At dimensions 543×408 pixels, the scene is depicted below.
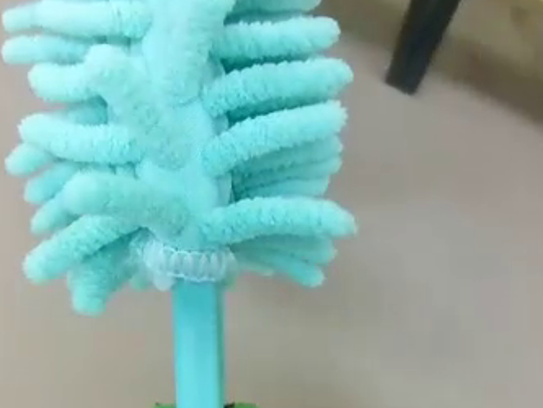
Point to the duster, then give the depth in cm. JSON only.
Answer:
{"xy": [173, 102], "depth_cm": 9.7}

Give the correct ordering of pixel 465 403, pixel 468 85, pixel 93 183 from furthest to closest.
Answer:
pixel 468 85 → pixel 465 403 → pixel 93 183

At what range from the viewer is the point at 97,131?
10.0 cm

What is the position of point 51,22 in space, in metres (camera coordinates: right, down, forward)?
(-0.041, -0.036, 0.105)

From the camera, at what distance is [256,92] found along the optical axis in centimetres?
9.9

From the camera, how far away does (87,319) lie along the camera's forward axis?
0.387 metres

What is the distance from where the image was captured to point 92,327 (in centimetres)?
38.7

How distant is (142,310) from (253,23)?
0.310 metres

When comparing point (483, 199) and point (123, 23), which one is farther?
point (483, 199)

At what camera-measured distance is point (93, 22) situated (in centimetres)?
10.1

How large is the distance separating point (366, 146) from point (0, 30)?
296 millimetres

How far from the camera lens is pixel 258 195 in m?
0.108

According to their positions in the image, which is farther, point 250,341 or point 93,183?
point 250,341

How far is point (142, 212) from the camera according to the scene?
0.315ft

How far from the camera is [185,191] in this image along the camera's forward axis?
0.100 meters

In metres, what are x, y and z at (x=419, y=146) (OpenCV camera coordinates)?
(0.100, -0.040, 0.391)

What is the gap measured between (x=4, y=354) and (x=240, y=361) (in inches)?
6.86

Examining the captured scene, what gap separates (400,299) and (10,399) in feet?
0.933
